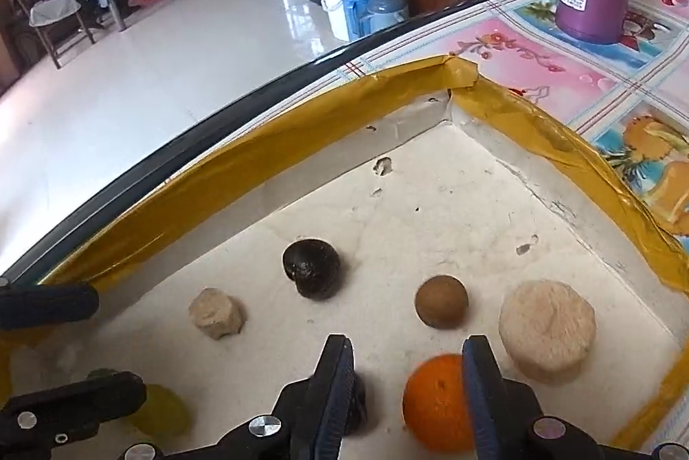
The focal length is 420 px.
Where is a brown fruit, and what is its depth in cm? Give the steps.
Pixel: (442, 302)
Edge pixels: (413, 302), (470, 302)
Apparent size = 470 - 413 = 57 px
Physical size ~ 2.2 cm
Distance = focal length * physical size / apparent size = 420 * 2.2 / 57 = 16.2 cm
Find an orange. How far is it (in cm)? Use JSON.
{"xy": [440, 412], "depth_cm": 12.7}
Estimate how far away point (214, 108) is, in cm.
160.7
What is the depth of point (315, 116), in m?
0.191
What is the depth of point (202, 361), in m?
0.169
